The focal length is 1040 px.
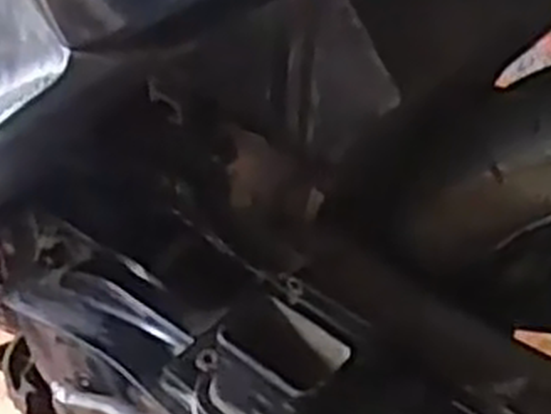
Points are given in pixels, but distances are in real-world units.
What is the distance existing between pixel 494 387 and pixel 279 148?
0.151 meters

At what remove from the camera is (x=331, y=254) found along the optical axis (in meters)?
0.527

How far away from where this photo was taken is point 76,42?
41.5 centimetres

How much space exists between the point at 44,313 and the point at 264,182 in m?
0.144

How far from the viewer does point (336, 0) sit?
1.464 ft

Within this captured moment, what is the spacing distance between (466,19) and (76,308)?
24.7 cm

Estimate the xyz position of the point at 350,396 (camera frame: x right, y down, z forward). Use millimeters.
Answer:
(35, 90, 492)

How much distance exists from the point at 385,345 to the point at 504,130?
4.41 inches

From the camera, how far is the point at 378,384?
48.6cm

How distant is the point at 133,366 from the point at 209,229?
8.4 cm

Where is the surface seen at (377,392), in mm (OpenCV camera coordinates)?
(47, 87, 484)

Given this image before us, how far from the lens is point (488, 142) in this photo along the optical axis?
0.486 meters

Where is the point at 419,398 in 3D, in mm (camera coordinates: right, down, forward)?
(64, 85, 465)

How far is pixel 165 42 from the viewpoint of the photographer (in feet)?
1.356

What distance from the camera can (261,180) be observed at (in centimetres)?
53.0

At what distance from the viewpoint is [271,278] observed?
20.42 inches

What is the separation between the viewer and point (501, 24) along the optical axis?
47.9 centimetres

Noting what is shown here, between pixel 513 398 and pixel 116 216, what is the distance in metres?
0.226
